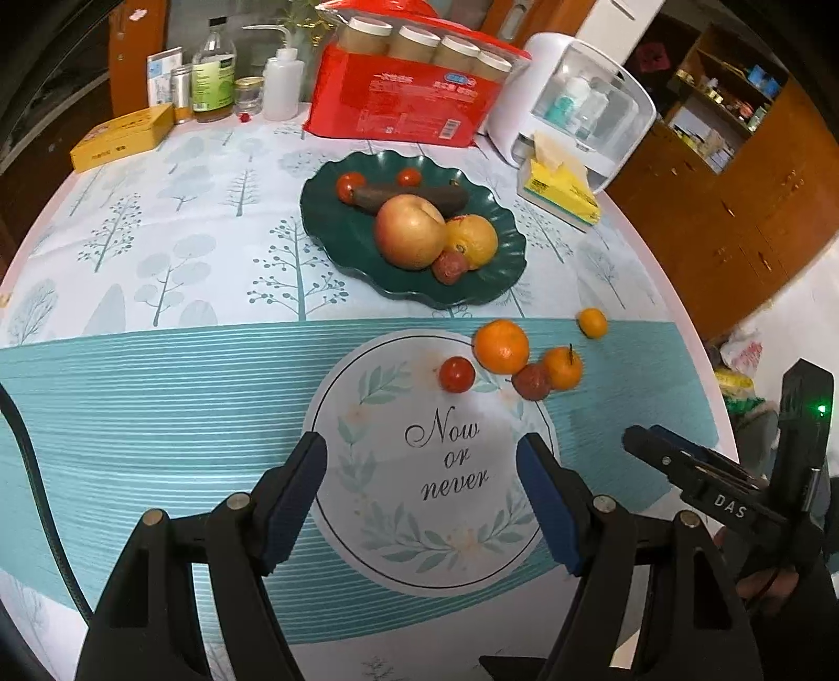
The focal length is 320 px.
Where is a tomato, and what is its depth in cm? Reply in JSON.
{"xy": [456, 373], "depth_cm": 22.9}
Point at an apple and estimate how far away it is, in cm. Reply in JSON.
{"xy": [409, 231], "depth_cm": 23.9}
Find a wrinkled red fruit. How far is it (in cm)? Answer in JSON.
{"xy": [531, 381], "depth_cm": 24.5}
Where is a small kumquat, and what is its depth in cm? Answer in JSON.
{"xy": [593, 322], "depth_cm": 31.2}
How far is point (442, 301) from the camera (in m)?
0.256
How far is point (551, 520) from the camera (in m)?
0.078
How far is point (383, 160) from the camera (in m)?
0.342
